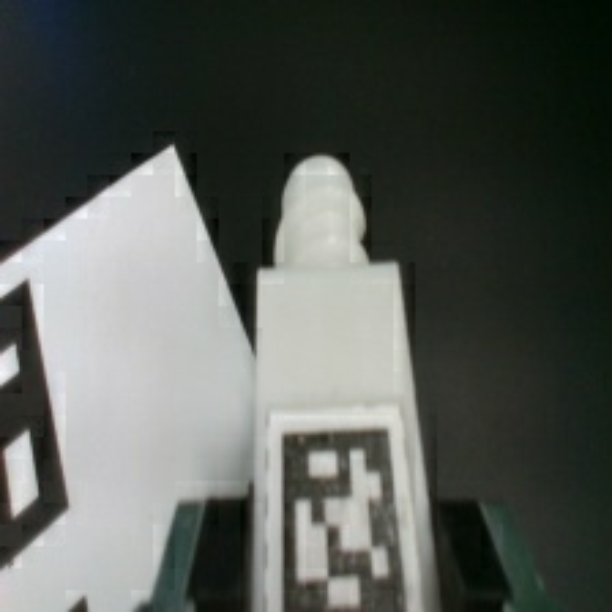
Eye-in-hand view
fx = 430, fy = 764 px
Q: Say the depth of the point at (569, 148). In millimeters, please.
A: 150
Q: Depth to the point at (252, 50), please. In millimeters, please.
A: 170
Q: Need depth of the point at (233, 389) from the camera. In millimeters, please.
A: 116
